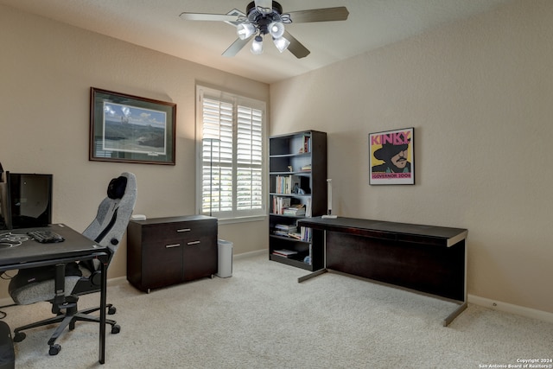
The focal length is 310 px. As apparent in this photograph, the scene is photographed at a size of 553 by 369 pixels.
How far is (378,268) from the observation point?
3.46 m

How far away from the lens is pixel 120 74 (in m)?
3.45

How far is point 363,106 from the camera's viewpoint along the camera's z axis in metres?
3.78

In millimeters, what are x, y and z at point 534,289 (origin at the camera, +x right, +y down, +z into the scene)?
(2176, 890, 2602)

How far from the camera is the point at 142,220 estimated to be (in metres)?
3.35

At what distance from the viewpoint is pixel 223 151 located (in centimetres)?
431

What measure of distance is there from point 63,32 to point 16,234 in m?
2.07

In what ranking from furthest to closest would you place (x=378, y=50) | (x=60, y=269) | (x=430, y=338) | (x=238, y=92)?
1. (x=238, y=92)
2. (x=378, y=50)
3. (x=430, y=338)
4. (x=60, y=269)

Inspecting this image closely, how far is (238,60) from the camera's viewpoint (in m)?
3.99

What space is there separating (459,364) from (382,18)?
2907 mm

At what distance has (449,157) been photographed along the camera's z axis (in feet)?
10.1

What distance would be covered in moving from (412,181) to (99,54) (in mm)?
3626

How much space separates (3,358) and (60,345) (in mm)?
492

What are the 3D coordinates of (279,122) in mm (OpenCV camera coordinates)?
(47, -976, 4836)

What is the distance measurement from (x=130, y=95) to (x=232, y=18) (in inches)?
69.9

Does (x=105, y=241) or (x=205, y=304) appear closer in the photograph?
(x=105, y=241)

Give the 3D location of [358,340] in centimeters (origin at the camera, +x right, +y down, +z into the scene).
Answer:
(58, 112, 220)

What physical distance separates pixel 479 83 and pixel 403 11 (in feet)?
3.20

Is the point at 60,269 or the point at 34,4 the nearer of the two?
the point at 60,269

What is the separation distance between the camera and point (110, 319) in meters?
2.52

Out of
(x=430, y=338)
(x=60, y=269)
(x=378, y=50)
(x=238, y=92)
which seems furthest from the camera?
(x=238, y=92)

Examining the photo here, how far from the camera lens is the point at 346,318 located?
2.56m
